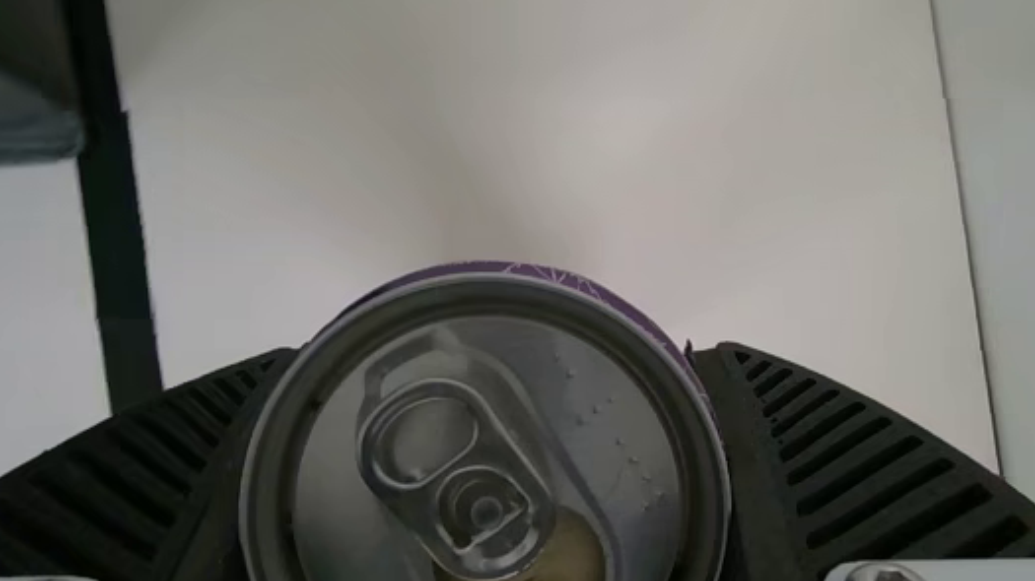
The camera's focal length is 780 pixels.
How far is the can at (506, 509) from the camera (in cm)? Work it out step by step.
True size: about 5.3 cm
Endpoints: (241, 509), (728, 509)
Size in pixels = 728 - 241 = 487 px
Distance = focal length * true size / size in pixels = 780 * 5.3 / 487 = 8.5 cm
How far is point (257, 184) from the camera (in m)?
0.259
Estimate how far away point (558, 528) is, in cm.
8.6
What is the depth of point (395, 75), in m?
0.263
